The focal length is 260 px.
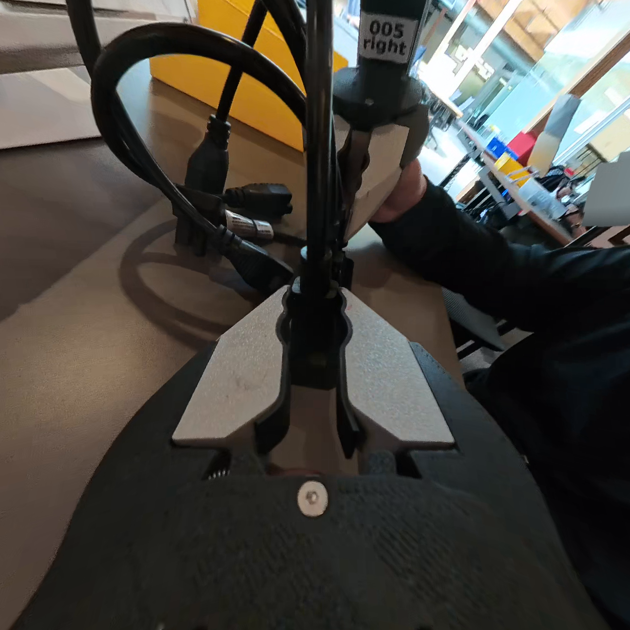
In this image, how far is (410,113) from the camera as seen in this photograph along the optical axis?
0.196 m

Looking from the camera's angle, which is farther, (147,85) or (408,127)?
(147,85)

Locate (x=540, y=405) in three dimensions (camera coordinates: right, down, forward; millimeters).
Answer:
(266, 106, 311)

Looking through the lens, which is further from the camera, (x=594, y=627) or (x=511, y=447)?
(x=511, y=447)

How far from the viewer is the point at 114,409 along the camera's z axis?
0.129 meters

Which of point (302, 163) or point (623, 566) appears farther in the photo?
point (302, 163)

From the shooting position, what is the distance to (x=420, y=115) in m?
0.195

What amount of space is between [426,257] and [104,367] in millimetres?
331

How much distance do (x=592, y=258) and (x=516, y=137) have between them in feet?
11.217

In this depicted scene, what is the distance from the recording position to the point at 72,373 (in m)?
0.129

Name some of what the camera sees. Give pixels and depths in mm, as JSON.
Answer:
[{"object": "dark sleeve", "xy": [477, 255], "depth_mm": 334}, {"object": "brown table", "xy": [68, 341], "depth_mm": 135}]

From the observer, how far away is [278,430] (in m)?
0.074

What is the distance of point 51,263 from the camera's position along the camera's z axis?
15.2 centimetres

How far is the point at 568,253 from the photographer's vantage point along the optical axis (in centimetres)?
36.0

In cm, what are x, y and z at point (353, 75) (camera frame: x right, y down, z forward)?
(3.0, -18.8, 20.8)

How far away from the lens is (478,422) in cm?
6.8

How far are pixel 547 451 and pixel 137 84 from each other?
23.69 inches
